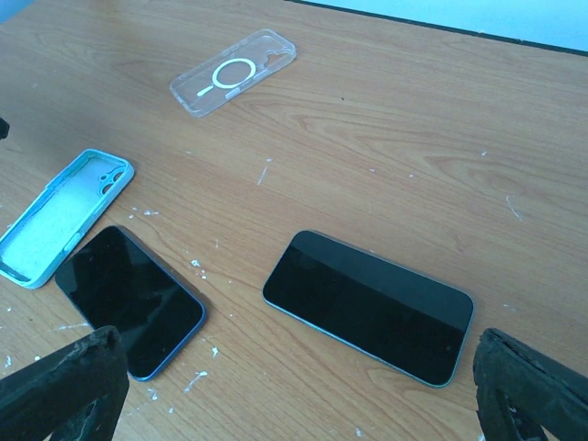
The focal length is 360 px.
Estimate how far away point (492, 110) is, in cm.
35.1
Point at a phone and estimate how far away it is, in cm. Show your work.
Position in the image: (409, 321)
Endpoints: (279, 260), (462, 346)
Size in pixels = √((462 − 279)² + (346 − 260)²) = 202 px
True size ≈ 14.6 cm
Depth = focal length × true size / size in pixels = 360 × 14.6 / 202 = 26.0 cm
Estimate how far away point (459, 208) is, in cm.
30.2
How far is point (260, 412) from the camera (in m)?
0.246
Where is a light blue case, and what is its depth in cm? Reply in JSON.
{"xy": [39, 241], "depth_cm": 35.1}
